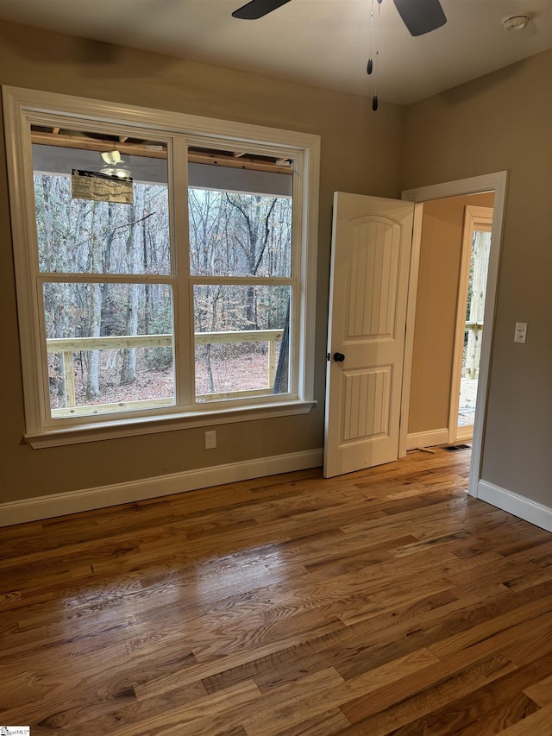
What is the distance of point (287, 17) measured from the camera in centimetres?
234

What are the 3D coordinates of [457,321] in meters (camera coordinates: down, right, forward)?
(-0.40, 1.56, 4.07)

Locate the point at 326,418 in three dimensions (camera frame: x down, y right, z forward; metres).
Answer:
(0.37, 0.37, 3.43)

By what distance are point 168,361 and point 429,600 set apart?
2.04m

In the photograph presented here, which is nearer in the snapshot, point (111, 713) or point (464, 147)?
point (111, 713)

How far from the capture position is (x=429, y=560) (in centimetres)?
249

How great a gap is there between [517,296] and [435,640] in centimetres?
198

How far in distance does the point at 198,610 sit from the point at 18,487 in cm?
141

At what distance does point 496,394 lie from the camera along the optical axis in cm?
304

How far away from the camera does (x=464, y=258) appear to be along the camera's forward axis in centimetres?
401

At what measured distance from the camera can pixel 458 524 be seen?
2865 millimetres

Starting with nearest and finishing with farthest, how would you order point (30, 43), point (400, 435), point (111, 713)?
1. point (111, 713)
2. point (30, 43)
3. point (400, 435)

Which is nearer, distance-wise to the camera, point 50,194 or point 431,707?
point 431,707

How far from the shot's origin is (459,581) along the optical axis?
7.61ft

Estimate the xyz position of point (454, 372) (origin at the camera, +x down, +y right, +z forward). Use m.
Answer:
(0.04, 1.56, 4.14)

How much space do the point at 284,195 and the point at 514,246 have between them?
60.7 inches

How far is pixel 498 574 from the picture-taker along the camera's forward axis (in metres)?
2.38

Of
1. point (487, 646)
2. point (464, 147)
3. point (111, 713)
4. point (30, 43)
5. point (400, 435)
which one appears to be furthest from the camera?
point (400, 435)

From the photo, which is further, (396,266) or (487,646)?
(396,266)

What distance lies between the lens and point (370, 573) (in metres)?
2.37

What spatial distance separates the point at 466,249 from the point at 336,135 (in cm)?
150

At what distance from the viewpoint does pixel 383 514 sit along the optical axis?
2965 millimetres

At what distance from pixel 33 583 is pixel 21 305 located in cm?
144
